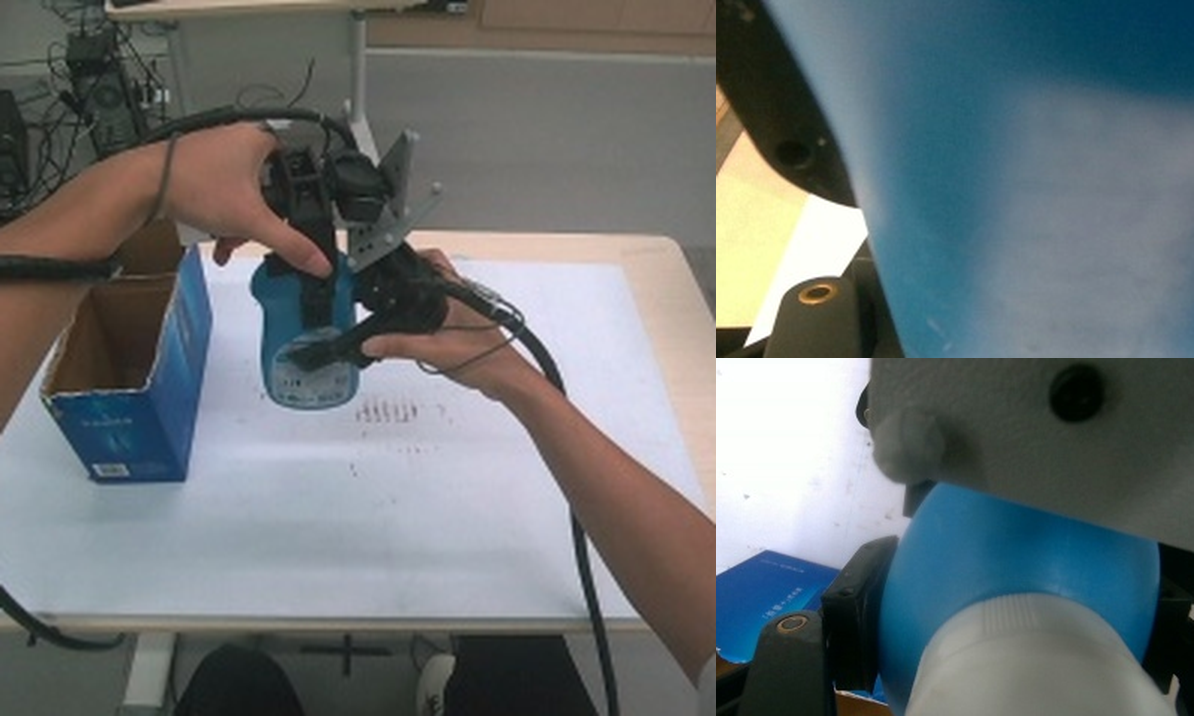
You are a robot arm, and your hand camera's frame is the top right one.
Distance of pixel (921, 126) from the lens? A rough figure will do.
44 mm
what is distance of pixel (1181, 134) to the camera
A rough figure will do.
38 mm
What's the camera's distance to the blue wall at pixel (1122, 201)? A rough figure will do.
43 mm
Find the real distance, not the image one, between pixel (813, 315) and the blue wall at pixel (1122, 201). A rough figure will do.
53 mm
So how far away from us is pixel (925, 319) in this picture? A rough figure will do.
67 mm
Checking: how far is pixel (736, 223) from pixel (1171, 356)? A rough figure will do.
1438 mm
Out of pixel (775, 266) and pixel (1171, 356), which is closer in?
pixel (1171, 356)
